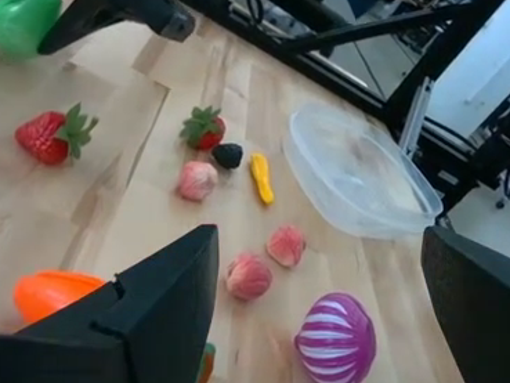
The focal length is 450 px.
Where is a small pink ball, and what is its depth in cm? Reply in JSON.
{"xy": [196, 184], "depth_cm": 33.3}
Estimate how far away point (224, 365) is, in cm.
25.3
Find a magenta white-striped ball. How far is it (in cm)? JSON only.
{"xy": [335, 342], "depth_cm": 26.3}
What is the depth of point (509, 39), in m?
3.56
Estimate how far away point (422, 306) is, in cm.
41.3
